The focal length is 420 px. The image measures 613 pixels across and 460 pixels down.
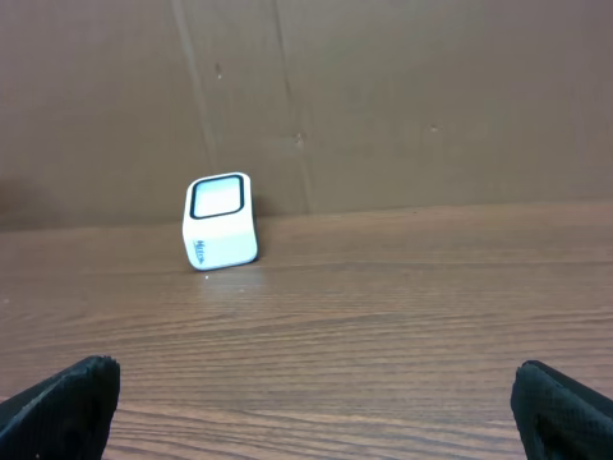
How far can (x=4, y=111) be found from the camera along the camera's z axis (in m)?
0.70

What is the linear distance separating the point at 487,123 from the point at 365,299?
1.014ft

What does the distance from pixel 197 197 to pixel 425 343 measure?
35.3cm

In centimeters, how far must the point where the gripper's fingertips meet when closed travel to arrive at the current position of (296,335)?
31.1

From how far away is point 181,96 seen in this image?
0.62 meters

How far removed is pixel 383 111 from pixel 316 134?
0.339 feet

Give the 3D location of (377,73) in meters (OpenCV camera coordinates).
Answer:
(0.096, -0.211, 0.554)

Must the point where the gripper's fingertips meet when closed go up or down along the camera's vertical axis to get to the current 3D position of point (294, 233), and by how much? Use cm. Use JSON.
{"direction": "up", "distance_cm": 3.0}

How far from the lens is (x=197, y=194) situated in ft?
1.86

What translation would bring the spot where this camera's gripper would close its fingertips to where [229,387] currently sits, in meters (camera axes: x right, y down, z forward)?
(-0.067, 0.099, 0.258)

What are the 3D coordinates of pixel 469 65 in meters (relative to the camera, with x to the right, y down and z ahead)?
(0.210, -0.212, 0.526)

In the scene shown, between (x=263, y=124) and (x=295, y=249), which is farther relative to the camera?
(x=263, y=124)

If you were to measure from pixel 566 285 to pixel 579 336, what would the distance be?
7.7cm

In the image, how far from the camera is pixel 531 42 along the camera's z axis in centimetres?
50.0

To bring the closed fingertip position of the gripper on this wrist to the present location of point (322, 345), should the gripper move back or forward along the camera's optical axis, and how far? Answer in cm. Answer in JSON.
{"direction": "forward", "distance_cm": 28.5}

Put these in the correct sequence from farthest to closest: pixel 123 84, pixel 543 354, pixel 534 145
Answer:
pixel 123 84
pixel 534 145
pixel 543 354

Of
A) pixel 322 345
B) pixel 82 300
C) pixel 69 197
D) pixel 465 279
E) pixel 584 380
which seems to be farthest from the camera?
pixel 69 197

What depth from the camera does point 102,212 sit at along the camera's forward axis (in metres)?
0.76

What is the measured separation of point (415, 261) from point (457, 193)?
182mm

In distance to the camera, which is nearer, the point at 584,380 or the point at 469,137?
the point at 584,380

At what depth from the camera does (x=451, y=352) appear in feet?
1.14

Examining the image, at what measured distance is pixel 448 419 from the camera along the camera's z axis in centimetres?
29.1

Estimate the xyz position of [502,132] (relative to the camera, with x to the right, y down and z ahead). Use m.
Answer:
(0.268, -0.133, 0.556)

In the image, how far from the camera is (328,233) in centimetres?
58.4

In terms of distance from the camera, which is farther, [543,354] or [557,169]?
[557,169]

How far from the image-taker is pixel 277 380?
0.35 m

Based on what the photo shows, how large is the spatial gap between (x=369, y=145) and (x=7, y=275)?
1.867 feet
